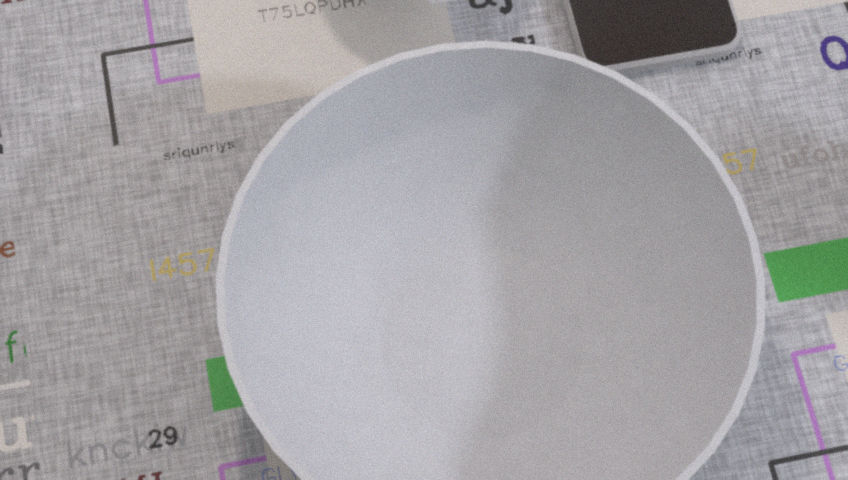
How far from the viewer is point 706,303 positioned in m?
0.590

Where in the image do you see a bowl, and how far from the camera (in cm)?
[490, 276], 62.8 cm

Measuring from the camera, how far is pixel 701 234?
1.948ft

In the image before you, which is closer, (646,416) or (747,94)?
(646,416)

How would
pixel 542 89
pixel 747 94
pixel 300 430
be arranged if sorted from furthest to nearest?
pixel 747 94 > pixel 542 89 > pixel 300 430

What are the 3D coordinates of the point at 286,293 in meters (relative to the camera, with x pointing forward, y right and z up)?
(0.599, -0.052, -0.020)

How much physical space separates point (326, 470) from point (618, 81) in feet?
0.590

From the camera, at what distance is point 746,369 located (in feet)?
1.797

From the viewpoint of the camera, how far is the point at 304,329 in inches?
23.69

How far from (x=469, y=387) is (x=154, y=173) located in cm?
15.8

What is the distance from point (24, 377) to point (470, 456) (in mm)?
176

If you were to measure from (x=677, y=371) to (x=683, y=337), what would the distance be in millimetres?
14

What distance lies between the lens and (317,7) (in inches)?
26.77

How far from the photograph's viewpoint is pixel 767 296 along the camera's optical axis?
631 mm

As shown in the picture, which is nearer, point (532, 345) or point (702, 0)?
point (532, 345)

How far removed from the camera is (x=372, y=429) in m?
0.597

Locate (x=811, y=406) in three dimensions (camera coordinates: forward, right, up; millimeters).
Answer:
(613, 150, -65)

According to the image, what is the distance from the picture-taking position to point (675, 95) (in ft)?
2.184
